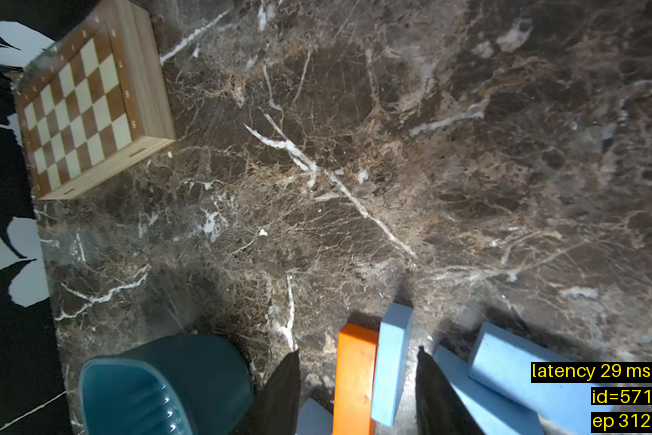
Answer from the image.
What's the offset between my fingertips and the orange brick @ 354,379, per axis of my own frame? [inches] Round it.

left: 0 inches / down: 3 inches / forward: 2 inches

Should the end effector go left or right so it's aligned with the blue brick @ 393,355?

right

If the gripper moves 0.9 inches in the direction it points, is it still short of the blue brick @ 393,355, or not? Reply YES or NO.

YES

